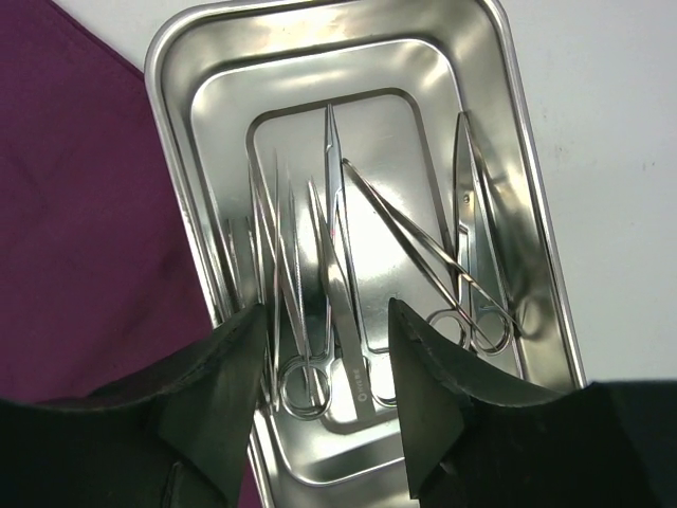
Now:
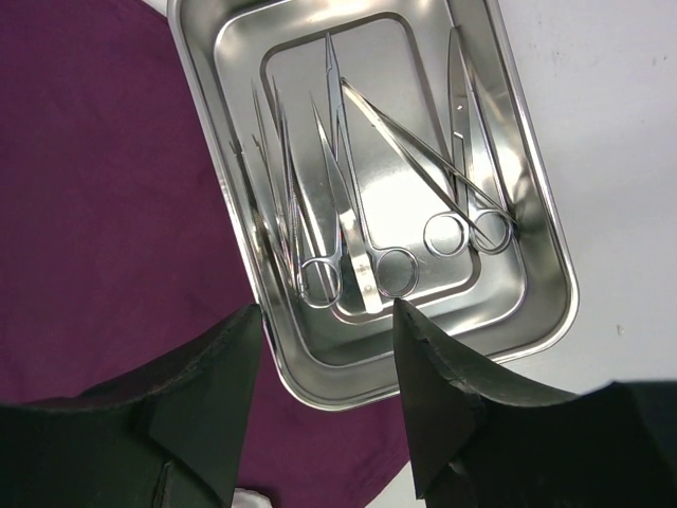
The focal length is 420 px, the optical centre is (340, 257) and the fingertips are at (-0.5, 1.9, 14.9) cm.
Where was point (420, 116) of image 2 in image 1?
[424, 207]
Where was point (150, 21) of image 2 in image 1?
[112, 68]
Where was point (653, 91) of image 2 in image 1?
[642, 194]
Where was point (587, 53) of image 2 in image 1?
[587, 151]
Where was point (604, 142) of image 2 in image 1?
[599, 240]
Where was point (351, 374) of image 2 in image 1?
[338, 492]
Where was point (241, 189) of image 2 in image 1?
[219, 276]
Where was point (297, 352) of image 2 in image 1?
[278, 469]
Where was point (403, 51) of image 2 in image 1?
[409, 132]
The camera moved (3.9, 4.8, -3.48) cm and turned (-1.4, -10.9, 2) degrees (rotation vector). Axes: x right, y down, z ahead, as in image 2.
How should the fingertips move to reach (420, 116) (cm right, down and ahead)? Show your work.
In image 1: (424, 207)
Lens distortion: small
Corrected for the turn = (424, 207) rotated by (1.4, 10.9, -2) degrees = (510, 189)
Shift in x = 510 − 420 = 90 px
Pixels from centre = 510 − 340 = 170 px
Depth = (focal length × move right − pixels from centre × move ahead) ÷ shift = (420 × 3.9 − 170 × (-3.48)) ÷ 90 = (1638 − (-591.6)) ÷ 90 = 2229.6 ÷ 90 = 24.8 cm
Right of the camera = (x − centre x) × depth ÷ focal length = (420 − 340) × 24.8 ÷ 420 = 4.7 cm
Down from the camera = (y − centre y) × depth ÷ focal length = (116 − 257) × 24.8 ÷ 420 = -8.3 cm
Offset = (right, down, depth) − fingertips = (4.7, -8.3, 24.8) − (-0.5, 1.9, 14.9) = (5.2, -10.2, 9.9) cm
Between the fingers? no
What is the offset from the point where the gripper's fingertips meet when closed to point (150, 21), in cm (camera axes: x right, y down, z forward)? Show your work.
In image 1: (112, 68)
Lens distortion: small
Corrected for the turn = (112, 68) rotated by (1.4, 10.9, -2) degrees = (199, 77)
Shift in y = 77 − 21 = 56 px
Pixels from centre = 77 − 257 = -180 px
Depth = (focal length × move down − pixels from centre × move ahead) ÷ shift = (420 × 4.8 − (-180) × (-3.48)) ÷ 56 = (2016 − 626.4) ÷ 56 = 1389.6 ÷ 56 = 24.8 cm
Right of the camera ≈ -11.4 cm
Down from the camera ≈ -14.1 cm
Offset = (right, down, depth) − fingertips = (-11.4, -14.1, 24.8) − (-0.5, 1.9, 14.9) = (-10.9, -16.0, 9.9) cm
Between the fingers? no
